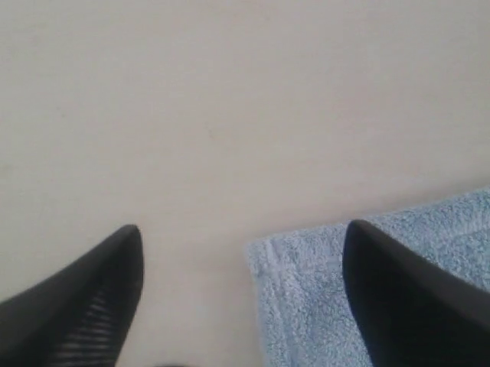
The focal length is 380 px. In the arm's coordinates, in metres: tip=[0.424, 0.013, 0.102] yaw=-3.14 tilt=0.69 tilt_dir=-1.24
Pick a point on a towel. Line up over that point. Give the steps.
Towel: pixel (308, 328)
Going straight down, the gripper lands at: (297, 273)
Error right in the picture ≈ 0.006 m
Error up in the picture ≈ -0.032 m
Picture right, in the arm's axes = (cos(yaw), sin(yaw)) = (cos(-3.14), sin(-3.14)) = (-1.000, -0.002)
Picture up, in the arm's axes = (-sin(yaw), cos(yaw)) = (0.002, -1.000)
Move = error right · picture right + error up · picture up = 0.006 · (-1.000, -0.002) + (-0.032) · (0.002, -1.000) = (-0.006, 0.032) m
Goal = tip + move = (0.424, 0.013) + (-0.006, 0.032) = (0.418, 0.045) m
Length of the move = √((-0.006)² + 0.032²) = 0.033 m
Lined up before the move (within 0.02 m)? 0.033 ≥ 0.02, so no
